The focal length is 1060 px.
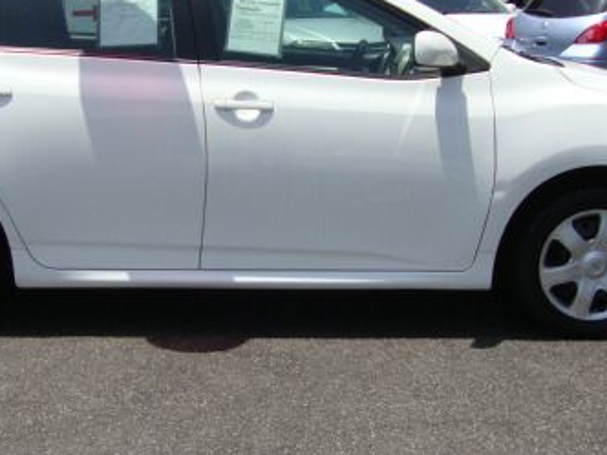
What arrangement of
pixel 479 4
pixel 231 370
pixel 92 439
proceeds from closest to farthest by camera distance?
pixel 92 439
pixel 231 370
pixel 479 4

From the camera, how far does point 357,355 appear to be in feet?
14.9

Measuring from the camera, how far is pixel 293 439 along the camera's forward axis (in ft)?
12.2

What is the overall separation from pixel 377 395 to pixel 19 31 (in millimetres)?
2179

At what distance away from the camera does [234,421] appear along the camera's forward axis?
12.6 feet

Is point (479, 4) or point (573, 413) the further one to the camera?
point (479, 4)

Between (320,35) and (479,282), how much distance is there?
1280 mm

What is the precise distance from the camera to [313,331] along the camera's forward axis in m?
4.87

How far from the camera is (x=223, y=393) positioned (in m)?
4.10

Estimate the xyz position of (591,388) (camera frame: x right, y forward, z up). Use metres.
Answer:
(1.13, 4.23, -0.63)

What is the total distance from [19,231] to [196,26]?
1170 millimetres

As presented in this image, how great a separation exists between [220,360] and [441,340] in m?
1.01

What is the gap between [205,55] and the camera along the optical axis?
178 inches

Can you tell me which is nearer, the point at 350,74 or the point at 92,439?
the point at 92,439

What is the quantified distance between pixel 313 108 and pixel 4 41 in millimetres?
1376

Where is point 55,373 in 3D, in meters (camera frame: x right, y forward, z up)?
(-1.01, 4.28, -0.59)

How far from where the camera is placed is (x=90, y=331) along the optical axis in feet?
15.8

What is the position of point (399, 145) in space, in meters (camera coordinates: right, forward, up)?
(0.40, 4.50, 0.35)

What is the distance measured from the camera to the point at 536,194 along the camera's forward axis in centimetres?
468

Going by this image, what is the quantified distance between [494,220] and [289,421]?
4.45ft

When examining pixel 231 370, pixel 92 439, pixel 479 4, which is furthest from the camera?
pixel 479 4

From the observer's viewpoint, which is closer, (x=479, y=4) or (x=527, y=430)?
(x=527, y=430)

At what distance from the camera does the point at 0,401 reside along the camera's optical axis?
13.1 ft
